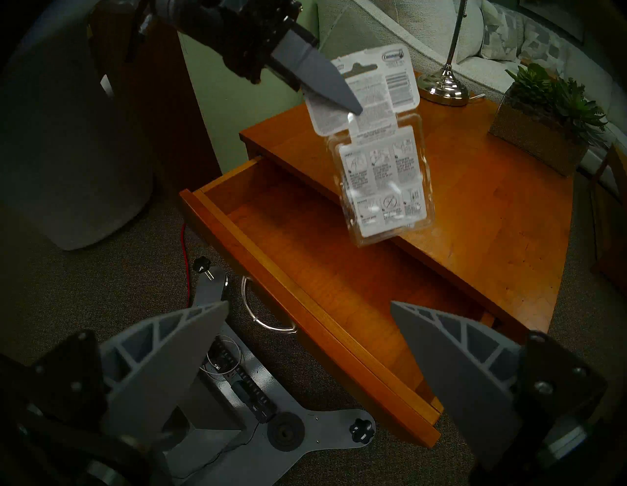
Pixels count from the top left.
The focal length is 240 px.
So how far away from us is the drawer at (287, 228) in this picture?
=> Somewhere near 431 millimetres.
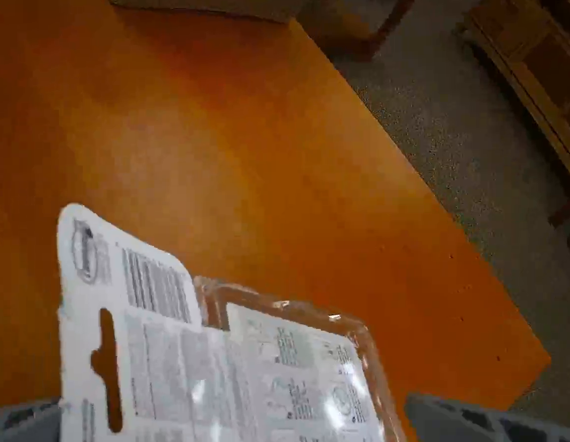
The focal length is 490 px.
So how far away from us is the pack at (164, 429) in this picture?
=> Somewhere near 119 millimetres.
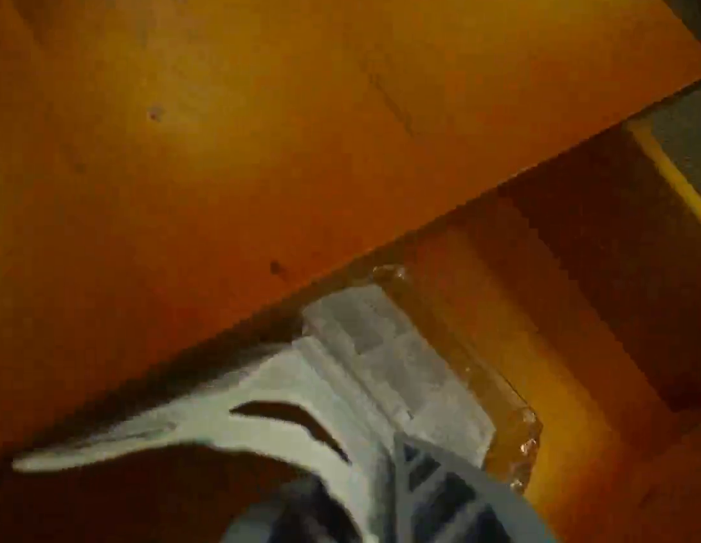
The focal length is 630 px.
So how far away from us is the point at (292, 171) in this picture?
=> Somewhere near 136 millimetres.
